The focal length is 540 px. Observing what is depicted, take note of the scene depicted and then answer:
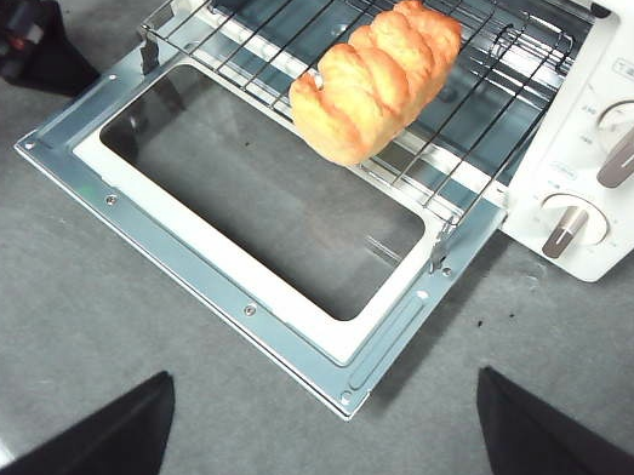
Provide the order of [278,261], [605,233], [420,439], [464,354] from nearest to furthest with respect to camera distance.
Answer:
1. [605,233]
2. [420,439]
3. [464,354]
4. [278,261]

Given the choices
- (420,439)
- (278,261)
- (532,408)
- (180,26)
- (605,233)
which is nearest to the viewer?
(532,408)

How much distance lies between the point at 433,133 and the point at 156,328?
0.740ft

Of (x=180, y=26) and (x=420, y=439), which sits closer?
(x=420, y=439)

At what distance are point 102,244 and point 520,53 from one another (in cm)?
33.3

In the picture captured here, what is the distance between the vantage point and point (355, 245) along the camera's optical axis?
1.265 ft

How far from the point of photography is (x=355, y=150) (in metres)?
0.296

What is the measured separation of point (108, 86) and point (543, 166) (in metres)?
0.318

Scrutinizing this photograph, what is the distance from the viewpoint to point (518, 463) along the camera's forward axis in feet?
0.323

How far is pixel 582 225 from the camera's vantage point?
11.35 inches

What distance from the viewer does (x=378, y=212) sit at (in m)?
0.397

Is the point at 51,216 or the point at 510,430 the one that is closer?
the point at 510,430

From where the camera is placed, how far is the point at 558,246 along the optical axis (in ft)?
0.965

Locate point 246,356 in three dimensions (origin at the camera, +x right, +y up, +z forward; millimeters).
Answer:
(-46, -78, 352)

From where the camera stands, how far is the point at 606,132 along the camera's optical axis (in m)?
0.240

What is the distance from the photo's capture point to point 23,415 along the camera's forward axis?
1.117 feet

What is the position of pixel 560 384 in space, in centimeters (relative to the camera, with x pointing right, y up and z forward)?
(15.2, -9.2, 33.7)

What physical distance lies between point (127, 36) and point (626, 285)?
43.8 cm

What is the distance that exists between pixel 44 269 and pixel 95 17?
240 mm

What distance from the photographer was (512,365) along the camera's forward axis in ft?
1.128

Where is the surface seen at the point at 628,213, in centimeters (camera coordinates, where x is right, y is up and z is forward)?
(15.4, 1.2, 26.9)

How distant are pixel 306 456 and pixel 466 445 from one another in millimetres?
96
